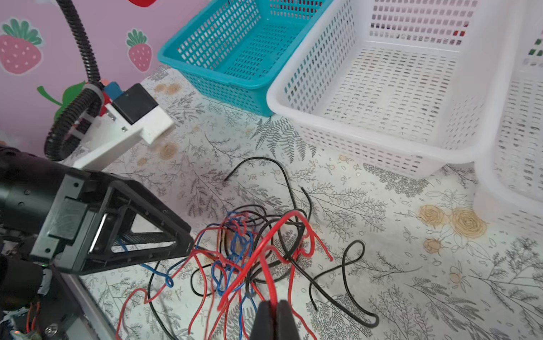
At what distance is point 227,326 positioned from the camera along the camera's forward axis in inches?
11.62

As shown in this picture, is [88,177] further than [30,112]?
No

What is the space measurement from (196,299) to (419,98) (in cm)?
45.4

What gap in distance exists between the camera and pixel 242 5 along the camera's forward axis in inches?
23.12

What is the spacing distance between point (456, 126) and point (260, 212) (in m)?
0.290

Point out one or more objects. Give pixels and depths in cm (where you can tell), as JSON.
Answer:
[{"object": "knot", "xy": [240, 244], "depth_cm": 34.5}, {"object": "red cable", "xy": [265, 263]}]

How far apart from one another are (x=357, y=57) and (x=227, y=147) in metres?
0.314

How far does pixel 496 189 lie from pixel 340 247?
17.1 centimetres

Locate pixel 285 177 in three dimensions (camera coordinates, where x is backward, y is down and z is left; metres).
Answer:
(-0.389, 0.011, -0.023)

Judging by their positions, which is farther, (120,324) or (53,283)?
(53,283)

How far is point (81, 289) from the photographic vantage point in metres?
0.366

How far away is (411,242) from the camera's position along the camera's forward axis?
30.1 centimetres

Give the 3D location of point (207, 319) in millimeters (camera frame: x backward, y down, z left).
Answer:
(-305, 179, 81)

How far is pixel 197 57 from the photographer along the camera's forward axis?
0.529m

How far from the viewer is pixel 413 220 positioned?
1.031ft

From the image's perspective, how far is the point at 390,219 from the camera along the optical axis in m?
0.321

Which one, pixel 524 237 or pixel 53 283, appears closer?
pixel 524 237

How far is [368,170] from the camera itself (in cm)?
36.6
